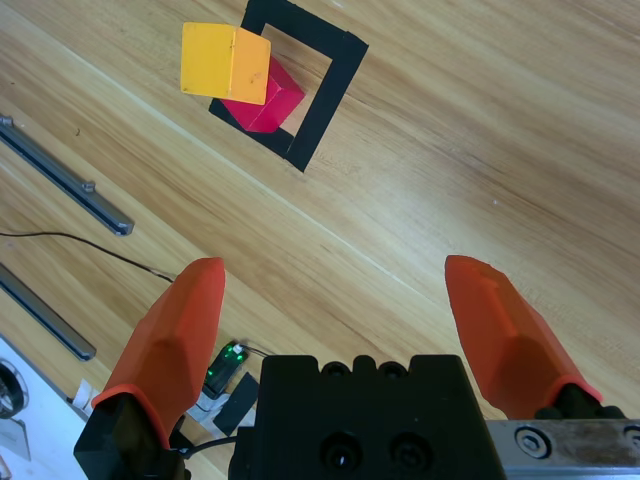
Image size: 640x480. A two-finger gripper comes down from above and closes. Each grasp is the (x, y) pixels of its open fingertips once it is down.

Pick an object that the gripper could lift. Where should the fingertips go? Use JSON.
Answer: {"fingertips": [[217, 126], [285, 19]]}

